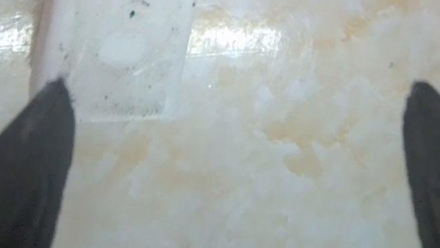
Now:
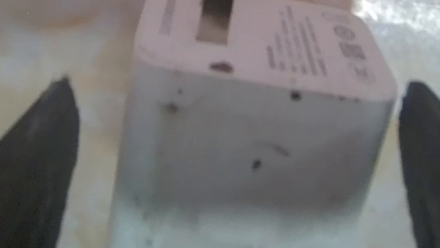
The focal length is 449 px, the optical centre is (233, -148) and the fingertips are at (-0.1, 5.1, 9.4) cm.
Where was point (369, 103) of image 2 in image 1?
out of view
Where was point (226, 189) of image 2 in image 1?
[115, 30]
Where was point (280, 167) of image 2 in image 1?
[144, 14]
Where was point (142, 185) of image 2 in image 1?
[65, 35]
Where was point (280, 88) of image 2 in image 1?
out of view
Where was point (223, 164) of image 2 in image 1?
[113, 15]
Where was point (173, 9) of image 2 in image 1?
out of view
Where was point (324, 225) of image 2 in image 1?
[169, 48]
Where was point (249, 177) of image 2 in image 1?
[128, 22]
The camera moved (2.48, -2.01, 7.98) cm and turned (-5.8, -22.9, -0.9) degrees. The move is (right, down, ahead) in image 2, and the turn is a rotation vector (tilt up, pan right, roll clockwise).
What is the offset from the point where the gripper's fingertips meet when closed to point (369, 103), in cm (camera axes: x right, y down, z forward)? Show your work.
In image 1: out of view, so can't triangulate
Depth ≈ 8.6 cm
Right of the camera ≈ 2.6 cm
Down from the camera ≈ 4.5 cm
Offset = (right, down, depth) - fingertips = (2.6, 4.5, 8.6) - (-0.1, 5.1, 9.4) = (2.7, -0.6, -0.8) cm
Would closing now pinch that exact spot? maybe
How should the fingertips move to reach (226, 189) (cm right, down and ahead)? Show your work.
In image 1: (115, 30)
Lens distortion: small
Without the rotation = (115, 30) rotated by (5.8, 22.9, 0.9) degrees = (296, -25)
Shift in y = -25 - 189 = -214 px
Pixels from centre = -25 - (-148) = 123 px
Depth = (focal length × move down - pixels from centre × move ahead) / shift = (449 × (-2.01) - 123 × 7.98) / (-214) = (-902.49 - 981.54) / (-214) = -1884.03 / (-214) = 8.8 cm
Right of the camera ≈ -0.1 cm
Down from the camera ≈ 6.2 cm
Offset = (right, down, depth) - fingertips = (-0.1, 6.2, 8.8) - (-0.1, 5.1, 9.4) = (0.0, 1.1, -0.6) cm
Would closing now pinch that exact spot? yes
